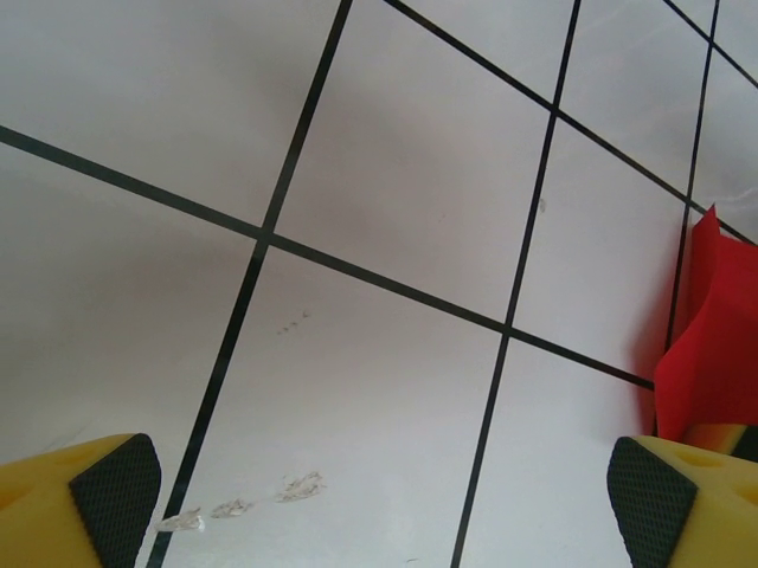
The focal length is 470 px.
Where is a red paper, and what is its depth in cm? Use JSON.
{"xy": [706, 375], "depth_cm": 22.3}
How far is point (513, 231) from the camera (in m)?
0.188
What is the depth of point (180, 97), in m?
0.136
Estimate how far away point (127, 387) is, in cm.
12.5
